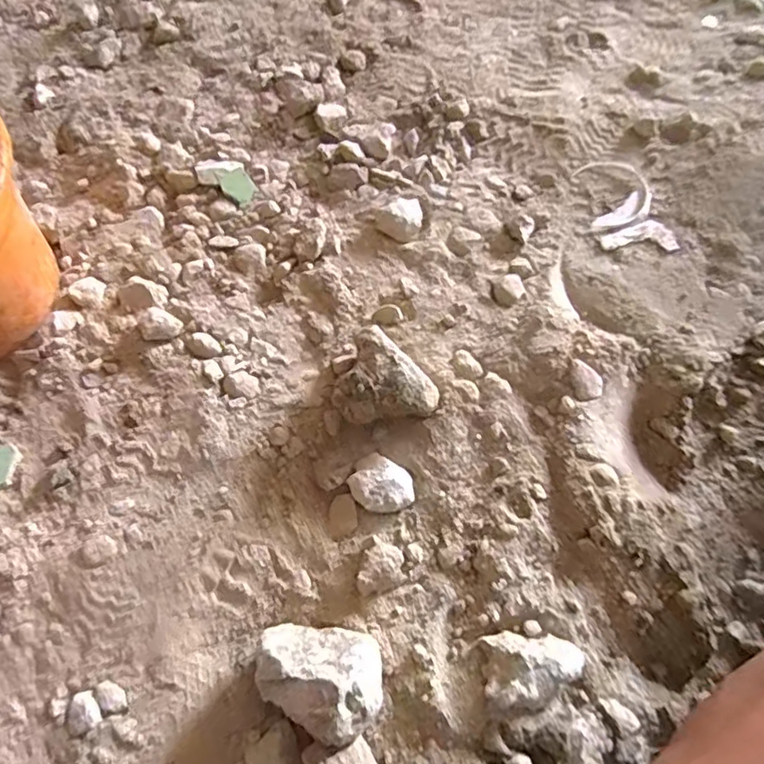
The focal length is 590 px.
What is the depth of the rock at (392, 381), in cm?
52.7
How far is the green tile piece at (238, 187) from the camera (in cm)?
65.3
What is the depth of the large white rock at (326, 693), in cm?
44.0
